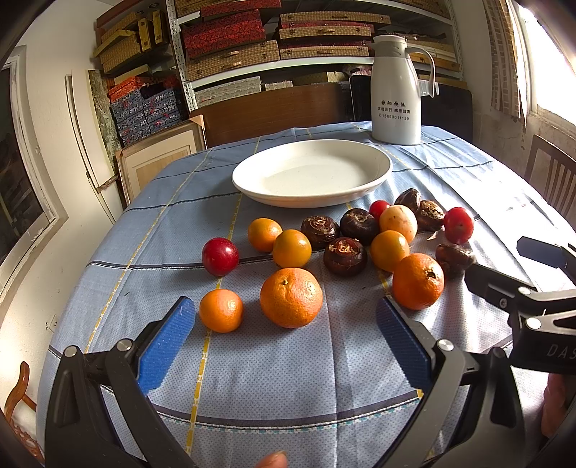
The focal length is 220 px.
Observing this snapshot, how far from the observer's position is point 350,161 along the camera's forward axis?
0.39 m

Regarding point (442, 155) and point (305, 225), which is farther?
point (442, 155)

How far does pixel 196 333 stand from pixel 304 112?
1242 mm

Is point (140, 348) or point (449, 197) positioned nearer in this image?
point (140, 348)

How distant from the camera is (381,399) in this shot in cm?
10.5

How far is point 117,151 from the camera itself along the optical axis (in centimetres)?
112.6

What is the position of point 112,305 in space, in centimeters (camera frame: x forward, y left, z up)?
(20.4, 21.6, -8.5)

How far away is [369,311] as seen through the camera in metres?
0.16

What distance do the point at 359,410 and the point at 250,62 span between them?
1365 mm

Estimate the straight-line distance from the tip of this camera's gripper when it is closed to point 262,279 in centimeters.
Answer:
8.2

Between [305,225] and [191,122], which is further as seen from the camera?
[191,122]

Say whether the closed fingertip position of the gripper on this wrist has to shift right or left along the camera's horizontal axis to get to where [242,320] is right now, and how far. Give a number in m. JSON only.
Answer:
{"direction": "left", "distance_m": 0.036}

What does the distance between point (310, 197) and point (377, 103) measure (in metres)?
0.41

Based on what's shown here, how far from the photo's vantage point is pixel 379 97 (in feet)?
1.40

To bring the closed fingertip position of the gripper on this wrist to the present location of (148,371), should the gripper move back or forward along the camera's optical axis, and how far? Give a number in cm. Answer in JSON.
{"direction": "back", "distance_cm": 7.1}

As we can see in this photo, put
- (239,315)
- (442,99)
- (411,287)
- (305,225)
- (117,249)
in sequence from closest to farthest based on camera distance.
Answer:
1. (411,287)
2. (239,315)
3. (305,225)
4. (117,249)
5. (442,99)

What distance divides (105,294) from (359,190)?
35.2 cm

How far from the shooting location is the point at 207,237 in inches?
11.03

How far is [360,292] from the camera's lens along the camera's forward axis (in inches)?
7.06

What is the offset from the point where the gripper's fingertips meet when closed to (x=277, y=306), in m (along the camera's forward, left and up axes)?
(0.024, 0.006, -0.015)

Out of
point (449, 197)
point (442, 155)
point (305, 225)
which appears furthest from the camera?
point (442, 155)

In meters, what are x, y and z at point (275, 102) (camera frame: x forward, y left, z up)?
(1.072, 0.054, 0.754)

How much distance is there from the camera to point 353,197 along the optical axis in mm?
254

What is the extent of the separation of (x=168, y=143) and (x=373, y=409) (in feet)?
4.58

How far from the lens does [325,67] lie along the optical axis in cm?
104.3

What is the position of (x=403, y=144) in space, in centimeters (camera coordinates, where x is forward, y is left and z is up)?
(46.4, -29.3, 23.1)

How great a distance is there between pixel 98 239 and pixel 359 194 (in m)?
1.40
